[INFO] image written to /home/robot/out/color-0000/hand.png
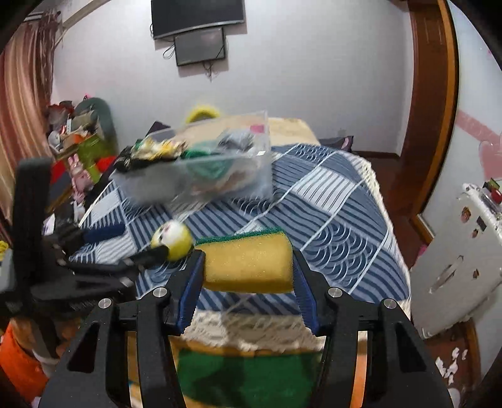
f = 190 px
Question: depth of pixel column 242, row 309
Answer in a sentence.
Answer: In camera coordinates, pixel column 242, row 309 has a depth of 160mm.

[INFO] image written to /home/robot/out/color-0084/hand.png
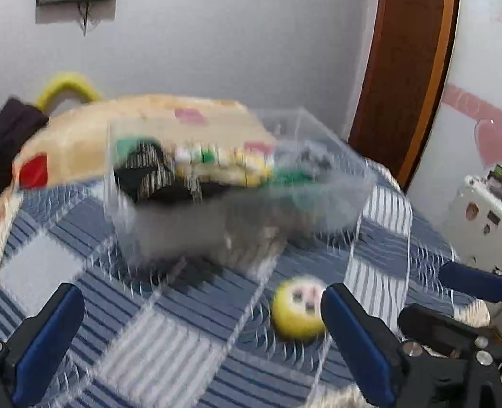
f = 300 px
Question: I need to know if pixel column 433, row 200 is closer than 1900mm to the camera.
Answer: yes

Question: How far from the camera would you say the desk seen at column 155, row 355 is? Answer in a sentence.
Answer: The desk seen at column 155, row 355 is at a depth of 188mm.

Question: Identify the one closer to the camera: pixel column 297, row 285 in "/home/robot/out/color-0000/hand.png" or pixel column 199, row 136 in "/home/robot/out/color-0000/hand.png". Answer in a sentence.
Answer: Comparing pixel column 297, row 285 in "/home/robot/out/color-0000/hand.png" and pixel column 199, row 136 in "/home/robot/out/color-0000/hand.png", the smaller distance from the camera belongs to pixel column 297, row 285 in "/home/robot/out/color-0000/hand.png".

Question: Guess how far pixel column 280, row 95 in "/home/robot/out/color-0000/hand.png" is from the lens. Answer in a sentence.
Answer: In camera coordinates, pixel column 280, row 95 in "/home/robot/out/color-0000/hand.png" has a depth of 1412mm.

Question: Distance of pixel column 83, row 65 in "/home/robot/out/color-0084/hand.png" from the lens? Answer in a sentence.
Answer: Pixel column 83, row 65 in "/home/robot/out/color-0084/hand.png" has a depth from the camera of 1213mm.

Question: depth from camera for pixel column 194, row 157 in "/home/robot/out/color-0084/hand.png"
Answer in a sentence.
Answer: Pixel column 194, row 157 in "/home/robot/out/color-0084/hand.png" sits 213mm from the camera.

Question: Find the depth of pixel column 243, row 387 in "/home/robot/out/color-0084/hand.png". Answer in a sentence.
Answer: Relative to the camera, pixel column 243, row 387 in "/home/robot/out/color-0084/hand.png" sits at a depth of 181mm.

